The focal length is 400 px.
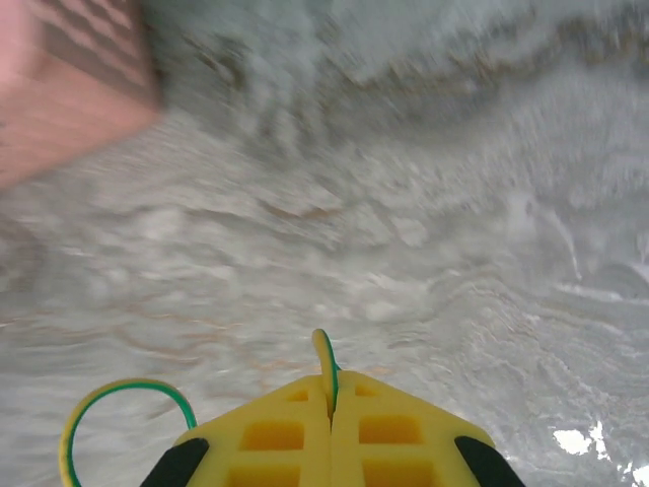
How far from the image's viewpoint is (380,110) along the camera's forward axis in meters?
0.181

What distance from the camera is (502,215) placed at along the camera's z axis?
0.170 metres

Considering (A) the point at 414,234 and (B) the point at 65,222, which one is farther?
(B) the point at 65,222

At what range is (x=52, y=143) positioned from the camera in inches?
7.40

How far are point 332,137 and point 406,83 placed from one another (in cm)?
4.1

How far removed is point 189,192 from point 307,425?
0.519 feet

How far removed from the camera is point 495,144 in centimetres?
17.1

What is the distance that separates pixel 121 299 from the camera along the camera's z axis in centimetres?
20.7

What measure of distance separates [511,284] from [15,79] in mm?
195

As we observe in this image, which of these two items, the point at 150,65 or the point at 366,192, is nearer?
the point at 366,192

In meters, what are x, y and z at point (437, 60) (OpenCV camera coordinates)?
(0.050, -0.082, 0.177)

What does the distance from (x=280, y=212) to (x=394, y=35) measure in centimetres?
9.7

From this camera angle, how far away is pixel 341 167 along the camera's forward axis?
0.605ft

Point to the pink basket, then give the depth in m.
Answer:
(61, 81), 0.142 m

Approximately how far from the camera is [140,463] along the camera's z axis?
202 mm

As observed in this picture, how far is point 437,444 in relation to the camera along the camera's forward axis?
6.1cm

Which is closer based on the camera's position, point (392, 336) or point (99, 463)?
point (392, 336)

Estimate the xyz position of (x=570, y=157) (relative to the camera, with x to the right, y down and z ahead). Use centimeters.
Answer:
(10.3, -3.6, 16.5)
